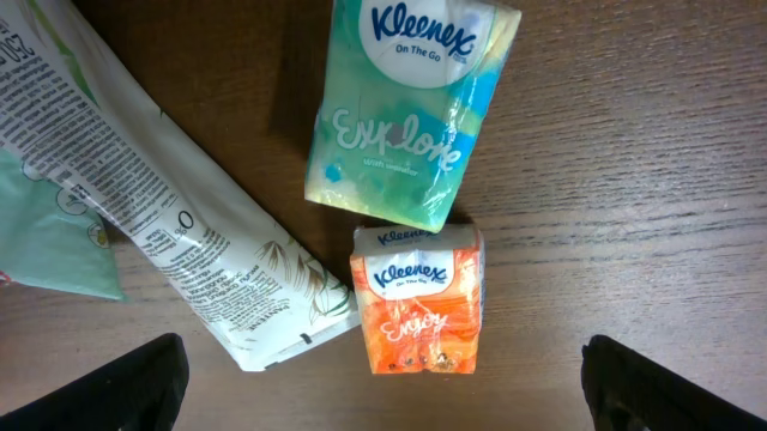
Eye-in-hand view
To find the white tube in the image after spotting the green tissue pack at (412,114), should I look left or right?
left
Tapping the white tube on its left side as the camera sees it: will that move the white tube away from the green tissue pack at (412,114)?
no
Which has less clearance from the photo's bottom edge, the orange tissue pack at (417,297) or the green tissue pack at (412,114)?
the orange tissue pack
